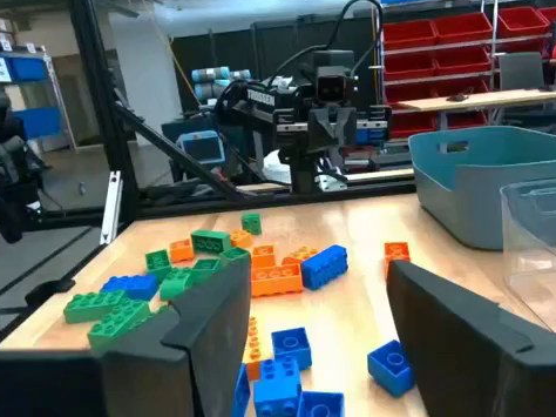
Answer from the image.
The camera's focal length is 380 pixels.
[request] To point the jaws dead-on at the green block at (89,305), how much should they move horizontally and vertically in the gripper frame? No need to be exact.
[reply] 243 mm left; 206 mm down
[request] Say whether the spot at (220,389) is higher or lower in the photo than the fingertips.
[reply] lower
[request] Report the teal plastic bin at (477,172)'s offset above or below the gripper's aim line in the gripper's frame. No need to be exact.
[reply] 64 mm down
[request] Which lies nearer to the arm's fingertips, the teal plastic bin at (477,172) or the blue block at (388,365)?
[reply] the blue block
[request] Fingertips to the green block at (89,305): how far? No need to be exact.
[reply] 422 mm
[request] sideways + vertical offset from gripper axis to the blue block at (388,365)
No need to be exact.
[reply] 69 mm right; 168 mm down
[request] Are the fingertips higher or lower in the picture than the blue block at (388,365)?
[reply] higher
